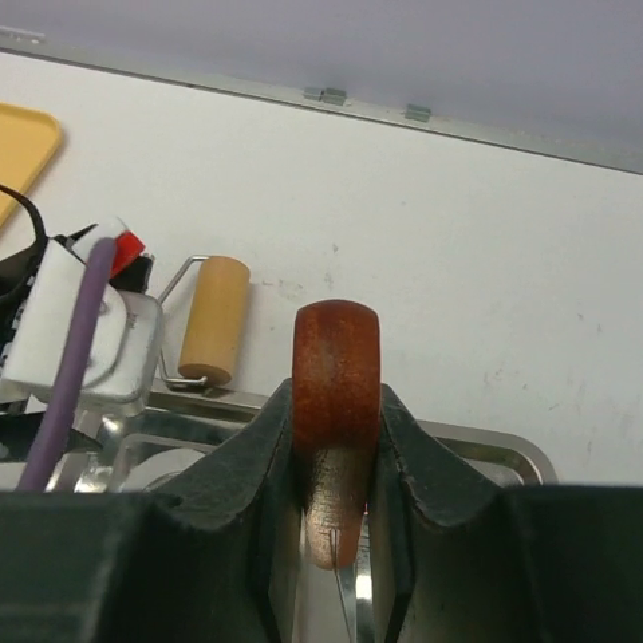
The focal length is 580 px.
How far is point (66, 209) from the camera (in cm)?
52.9
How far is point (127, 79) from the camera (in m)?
0.61
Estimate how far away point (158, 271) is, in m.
0.49
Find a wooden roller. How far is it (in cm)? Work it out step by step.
Location: (210, 344)
Edge pixels: (204, 377), (230, 259)
Span in pixels = sqrt((230 - 204)^2 + (377 - 259)^2) = 121 px
Actual span ≈ 9.5 cm
Depth = focal length * actual span / span in pixels = 580 * 9.5 / 121 = 45.5 cm
